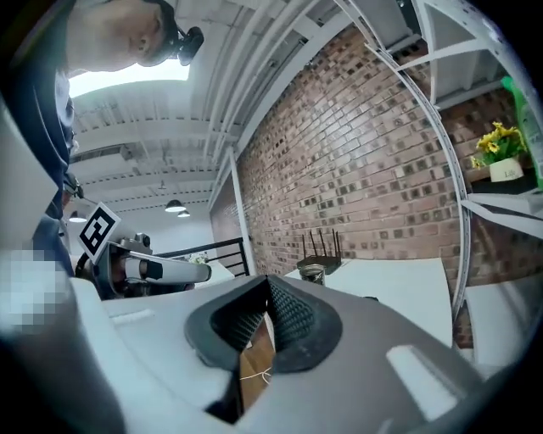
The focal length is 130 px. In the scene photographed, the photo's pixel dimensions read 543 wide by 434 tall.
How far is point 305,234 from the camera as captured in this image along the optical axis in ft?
3.56

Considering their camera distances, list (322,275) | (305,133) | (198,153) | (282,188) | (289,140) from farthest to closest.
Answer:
1. (198,153)
2. (282,188)
3. (289,140)
4. (305,133)
5. (322,275)

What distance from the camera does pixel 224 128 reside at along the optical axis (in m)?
1.62

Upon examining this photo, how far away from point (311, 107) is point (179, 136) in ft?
6.46

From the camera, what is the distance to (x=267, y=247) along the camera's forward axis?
169.1 centimetres

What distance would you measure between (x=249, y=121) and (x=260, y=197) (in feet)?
3.81

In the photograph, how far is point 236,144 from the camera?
212.9 centimetres

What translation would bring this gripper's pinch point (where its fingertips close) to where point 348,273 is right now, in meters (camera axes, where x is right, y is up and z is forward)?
(0.420, -0.275, 0.477)

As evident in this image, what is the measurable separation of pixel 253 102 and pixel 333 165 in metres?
1.72

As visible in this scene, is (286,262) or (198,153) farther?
(198,153)

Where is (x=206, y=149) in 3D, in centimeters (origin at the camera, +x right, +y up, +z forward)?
(-113.9, 110.9, 199.3)

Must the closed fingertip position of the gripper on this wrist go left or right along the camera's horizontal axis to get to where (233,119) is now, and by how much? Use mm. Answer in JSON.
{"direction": "left", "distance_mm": 506}

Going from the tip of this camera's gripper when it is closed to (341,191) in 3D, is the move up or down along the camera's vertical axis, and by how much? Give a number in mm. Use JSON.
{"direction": "up", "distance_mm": 185}

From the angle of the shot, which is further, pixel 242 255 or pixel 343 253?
pixel 242 255

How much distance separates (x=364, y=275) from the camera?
505mm

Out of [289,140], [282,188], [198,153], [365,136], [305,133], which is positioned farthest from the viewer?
[198,153]

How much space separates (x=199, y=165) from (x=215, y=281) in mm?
3258

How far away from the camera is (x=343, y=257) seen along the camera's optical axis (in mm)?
801

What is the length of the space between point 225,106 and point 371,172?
6.700ft

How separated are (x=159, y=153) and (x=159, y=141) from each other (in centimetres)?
28.8

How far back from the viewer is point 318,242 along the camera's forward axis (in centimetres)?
97.7

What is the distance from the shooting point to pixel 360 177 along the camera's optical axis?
25.70 inches

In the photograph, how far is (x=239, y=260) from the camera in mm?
2075

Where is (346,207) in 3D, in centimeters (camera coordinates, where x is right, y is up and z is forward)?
(48.9, 3.1, 75.4)

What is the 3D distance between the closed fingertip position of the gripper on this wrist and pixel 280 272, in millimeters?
1567

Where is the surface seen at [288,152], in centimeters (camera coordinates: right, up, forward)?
(16.8, 55.9, 111.9)
